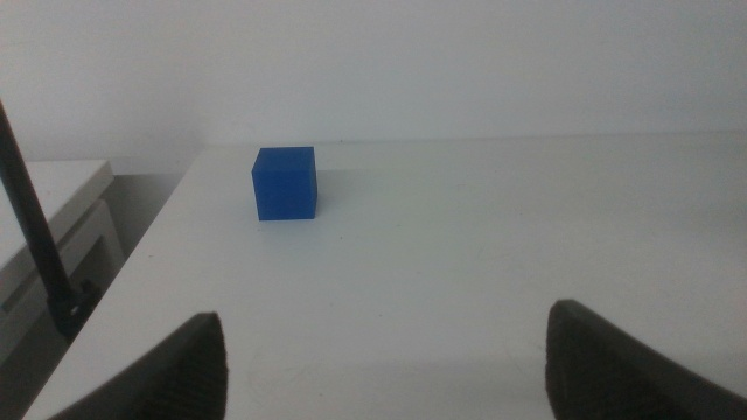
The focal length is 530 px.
Relative to the gripper, how far over to the left or right is the blue cube?
[A] 8.2 cm to the left
[B] 8.2 cm to the right
Answer: [A]
Is the blue cube still farther away than 50 cm along the line the tool tip is pointing?
[A] No
[B] Yes
Answer: [A]
